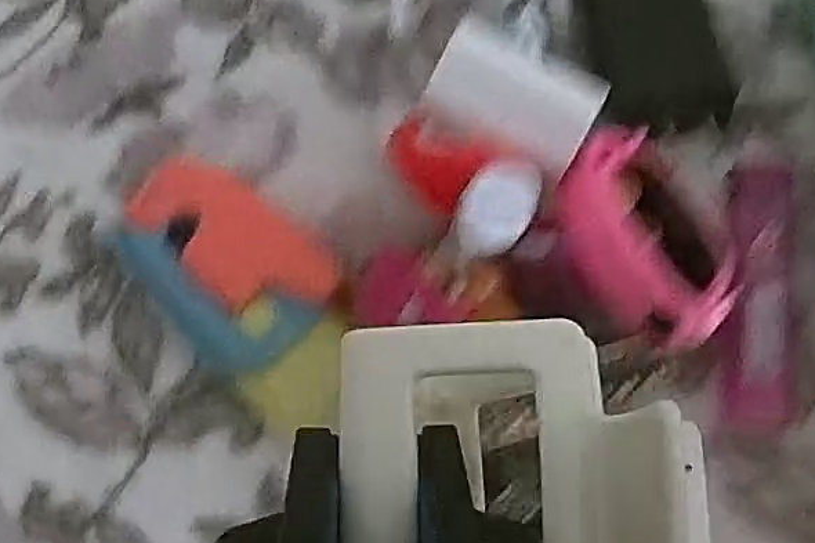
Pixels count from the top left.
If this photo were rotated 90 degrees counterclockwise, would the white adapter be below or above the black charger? below
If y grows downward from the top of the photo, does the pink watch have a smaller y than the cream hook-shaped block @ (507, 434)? yes
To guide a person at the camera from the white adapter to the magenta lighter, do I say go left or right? right
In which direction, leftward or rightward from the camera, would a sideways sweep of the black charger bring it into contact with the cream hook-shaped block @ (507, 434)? leftward
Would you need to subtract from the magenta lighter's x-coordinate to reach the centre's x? yes
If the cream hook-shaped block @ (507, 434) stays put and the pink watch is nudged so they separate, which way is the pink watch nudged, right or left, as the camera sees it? right
